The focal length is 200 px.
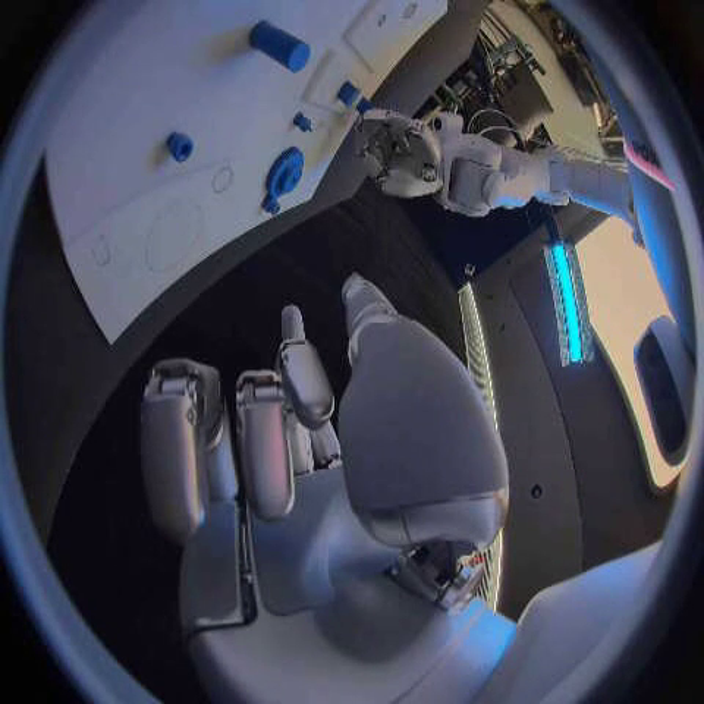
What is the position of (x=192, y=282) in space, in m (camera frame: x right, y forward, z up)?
(-0.215, 0.222, 0.077)

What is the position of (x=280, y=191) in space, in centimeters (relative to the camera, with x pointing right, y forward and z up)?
(-8.7, 22.3, 17.0)

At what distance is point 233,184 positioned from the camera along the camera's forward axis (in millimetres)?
159

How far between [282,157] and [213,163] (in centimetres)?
10.1

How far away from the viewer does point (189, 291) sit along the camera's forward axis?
22.5cm

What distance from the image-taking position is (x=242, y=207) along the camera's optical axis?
20.2cm

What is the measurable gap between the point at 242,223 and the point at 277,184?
0.211 ft

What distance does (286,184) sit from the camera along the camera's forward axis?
21.6 cm

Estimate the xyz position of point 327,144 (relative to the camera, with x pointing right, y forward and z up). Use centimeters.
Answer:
(-3.0, 25.5, 27.0)

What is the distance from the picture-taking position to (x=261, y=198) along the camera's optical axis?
224mm

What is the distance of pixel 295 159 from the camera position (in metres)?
0.199

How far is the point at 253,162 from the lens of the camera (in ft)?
0.521

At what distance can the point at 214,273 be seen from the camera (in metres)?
0.265

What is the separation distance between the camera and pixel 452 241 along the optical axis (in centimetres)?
208.9
